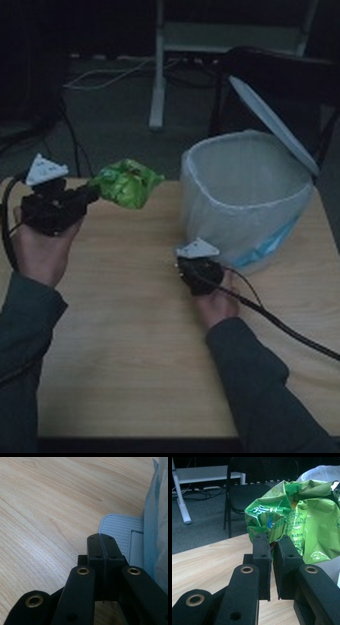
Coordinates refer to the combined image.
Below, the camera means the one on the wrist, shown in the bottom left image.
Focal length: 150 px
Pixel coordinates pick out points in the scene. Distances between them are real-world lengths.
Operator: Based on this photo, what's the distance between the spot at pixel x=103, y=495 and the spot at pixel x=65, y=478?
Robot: 2.0 in.
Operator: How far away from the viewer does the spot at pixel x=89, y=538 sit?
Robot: 3.9 in.
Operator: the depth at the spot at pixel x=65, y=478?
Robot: 7.2 in.
